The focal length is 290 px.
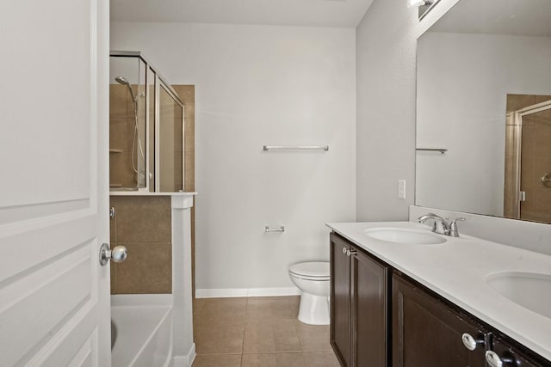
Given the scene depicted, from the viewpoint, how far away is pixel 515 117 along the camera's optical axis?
115 centimetres

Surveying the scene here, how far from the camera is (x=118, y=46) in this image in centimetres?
271

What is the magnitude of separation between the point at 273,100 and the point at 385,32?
1094 millimetres

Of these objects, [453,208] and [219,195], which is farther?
[219,195]

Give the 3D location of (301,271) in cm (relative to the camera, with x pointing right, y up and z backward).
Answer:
(21, -70, -230)

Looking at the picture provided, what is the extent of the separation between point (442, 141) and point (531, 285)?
0.94 meters

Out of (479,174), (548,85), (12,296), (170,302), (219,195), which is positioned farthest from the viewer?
(219,195)

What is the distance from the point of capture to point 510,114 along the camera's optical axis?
3.84 ft

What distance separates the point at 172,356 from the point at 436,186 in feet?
5.92

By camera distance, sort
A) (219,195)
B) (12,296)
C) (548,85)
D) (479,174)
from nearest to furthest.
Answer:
(12,296) → (548,85) → (479,174) → (219,195)

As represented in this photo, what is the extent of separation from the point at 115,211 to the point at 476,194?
1894 mm

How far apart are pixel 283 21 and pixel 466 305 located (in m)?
2.74

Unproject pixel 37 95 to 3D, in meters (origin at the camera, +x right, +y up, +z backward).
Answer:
(-0.44, 0.16, -0.53)

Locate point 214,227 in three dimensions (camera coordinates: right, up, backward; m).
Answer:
(-0.58, -0.42, -2.77)

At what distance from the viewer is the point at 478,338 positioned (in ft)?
1.99

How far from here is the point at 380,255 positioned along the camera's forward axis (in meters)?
1.04

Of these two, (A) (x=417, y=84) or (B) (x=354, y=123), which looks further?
(B) (x=354, y=123)

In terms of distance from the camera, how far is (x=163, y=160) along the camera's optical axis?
7.40ft

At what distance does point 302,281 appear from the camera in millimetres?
2199

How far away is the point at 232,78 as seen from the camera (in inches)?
108

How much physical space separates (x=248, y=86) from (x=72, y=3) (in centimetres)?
218

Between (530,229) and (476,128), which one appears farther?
(476,128)

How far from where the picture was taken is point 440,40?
1.58 m
